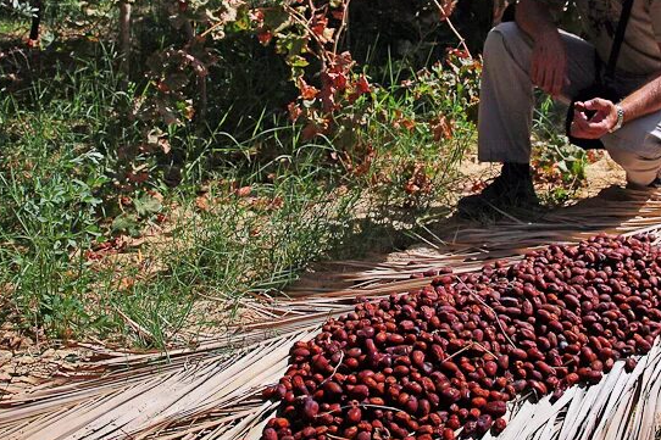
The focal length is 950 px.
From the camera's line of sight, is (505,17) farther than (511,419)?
Yes

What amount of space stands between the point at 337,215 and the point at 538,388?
143 cm

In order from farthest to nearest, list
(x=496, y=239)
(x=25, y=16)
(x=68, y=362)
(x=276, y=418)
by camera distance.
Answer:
(x=25, y=16), (x=496, y=239), (x=68, y=362), (x=276, y=418)

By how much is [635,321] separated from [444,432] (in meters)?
0.77

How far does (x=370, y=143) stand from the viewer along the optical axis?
13.4ft

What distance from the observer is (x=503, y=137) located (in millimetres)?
3718

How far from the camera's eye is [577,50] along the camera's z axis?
3765mm

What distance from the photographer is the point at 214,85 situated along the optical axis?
4618 millimetres

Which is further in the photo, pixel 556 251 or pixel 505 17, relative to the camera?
pixel 505 17

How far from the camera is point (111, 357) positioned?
2618 mm

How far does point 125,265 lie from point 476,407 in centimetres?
153

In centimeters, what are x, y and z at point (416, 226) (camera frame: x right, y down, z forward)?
(33, 2, 367)

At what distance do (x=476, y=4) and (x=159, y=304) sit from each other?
3.18 metres

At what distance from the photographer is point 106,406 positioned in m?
2.34

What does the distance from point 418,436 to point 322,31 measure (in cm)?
208

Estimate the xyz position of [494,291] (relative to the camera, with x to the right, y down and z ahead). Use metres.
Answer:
(0.46, 0.20, 2.68)

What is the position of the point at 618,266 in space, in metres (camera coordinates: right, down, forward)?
(0.87, 0.14, 2.85)

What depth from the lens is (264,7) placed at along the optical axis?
3.80 meters

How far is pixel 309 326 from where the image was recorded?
2730 millimetres

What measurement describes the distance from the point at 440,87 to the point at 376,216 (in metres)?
0.86

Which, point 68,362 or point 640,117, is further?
point 640,117

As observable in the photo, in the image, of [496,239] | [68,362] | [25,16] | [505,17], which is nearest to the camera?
[68,362]

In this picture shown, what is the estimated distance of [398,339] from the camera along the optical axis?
2.46 m
